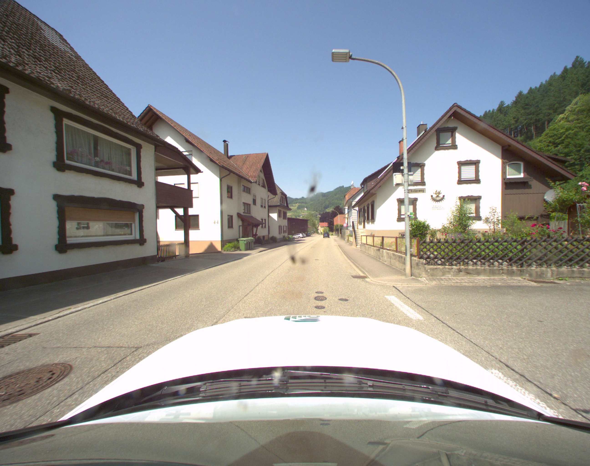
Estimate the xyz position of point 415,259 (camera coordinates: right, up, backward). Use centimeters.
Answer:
(369, -89, -699)

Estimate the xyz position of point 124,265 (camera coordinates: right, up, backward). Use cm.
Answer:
(-717, -136, -908)

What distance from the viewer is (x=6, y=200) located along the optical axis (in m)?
5.82

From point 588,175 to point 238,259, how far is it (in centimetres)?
4022

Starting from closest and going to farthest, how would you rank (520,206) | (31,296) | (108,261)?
(31,296) → (108,261) → (520,206)

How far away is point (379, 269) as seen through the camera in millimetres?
8719

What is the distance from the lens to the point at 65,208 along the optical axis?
713 cm

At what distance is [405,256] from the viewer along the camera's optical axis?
713 centimetres

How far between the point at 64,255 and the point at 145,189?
4.11 metres

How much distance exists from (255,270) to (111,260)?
552 centimetres

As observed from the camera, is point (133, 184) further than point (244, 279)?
Yes

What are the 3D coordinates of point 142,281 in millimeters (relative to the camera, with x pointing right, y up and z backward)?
(-5241, -1639, -7375)

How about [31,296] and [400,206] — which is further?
[400,206]

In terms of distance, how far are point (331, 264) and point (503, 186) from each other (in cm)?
1389

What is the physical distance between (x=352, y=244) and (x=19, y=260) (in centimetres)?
2204

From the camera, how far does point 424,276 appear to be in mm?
6897

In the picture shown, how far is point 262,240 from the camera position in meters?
26.9

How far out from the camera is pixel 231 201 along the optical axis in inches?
846

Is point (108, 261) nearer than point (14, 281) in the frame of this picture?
No

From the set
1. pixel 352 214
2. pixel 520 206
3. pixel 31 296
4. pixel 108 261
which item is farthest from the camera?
pixel 352 214

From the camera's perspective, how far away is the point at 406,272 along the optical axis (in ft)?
23.4

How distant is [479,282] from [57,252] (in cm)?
1237

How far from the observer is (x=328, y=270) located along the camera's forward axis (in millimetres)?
9075
